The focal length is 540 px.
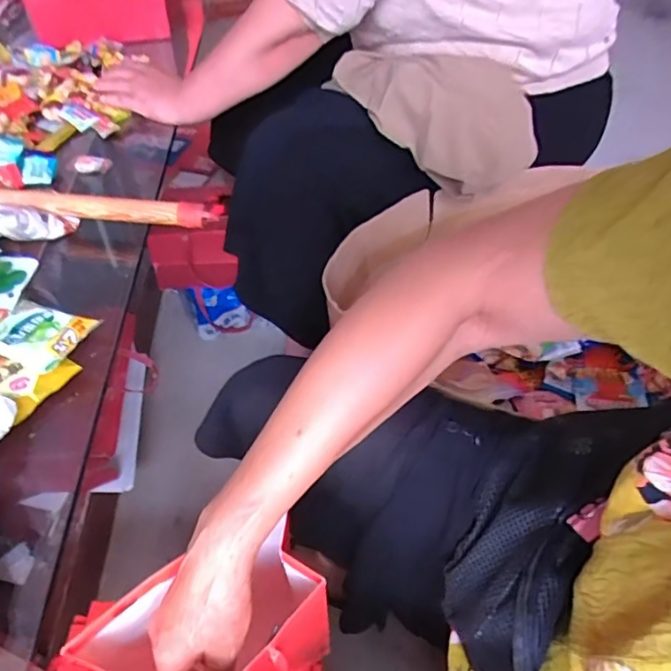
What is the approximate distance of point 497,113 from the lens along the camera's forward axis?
0.806m

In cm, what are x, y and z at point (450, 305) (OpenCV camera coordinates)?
(6.3, -1.2, 33.3)

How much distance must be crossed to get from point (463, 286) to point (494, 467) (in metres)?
0.196

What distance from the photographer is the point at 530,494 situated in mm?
428

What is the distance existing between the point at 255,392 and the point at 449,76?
516 millimetres

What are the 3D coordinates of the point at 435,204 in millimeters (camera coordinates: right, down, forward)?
(130, -171, 831)

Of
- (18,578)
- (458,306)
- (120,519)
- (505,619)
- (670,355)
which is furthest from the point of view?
(120,519)

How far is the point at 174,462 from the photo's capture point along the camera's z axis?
1011 millimetres

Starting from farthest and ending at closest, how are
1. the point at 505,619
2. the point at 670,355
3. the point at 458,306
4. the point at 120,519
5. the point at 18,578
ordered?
the point at 120,519
the point at 18,578
the point at 505,619
the point at 458,306
the point at 670,355

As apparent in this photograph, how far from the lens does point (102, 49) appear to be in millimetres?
1054

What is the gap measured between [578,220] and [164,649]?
344 mm

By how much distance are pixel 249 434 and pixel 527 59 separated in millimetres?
642

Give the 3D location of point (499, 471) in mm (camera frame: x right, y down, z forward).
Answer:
(129, 118, 453)

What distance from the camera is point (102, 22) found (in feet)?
3.860

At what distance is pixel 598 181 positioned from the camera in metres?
0.283

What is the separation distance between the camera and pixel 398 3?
0.792 m

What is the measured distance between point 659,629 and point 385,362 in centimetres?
19.3

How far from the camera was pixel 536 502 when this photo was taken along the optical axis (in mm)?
421

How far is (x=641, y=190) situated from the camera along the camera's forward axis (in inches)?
10.47

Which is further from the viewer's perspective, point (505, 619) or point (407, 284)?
point (505, 619)

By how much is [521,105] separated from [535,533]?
62.9cm

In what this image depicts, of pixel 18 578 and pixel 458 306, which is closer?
pixel 458 306
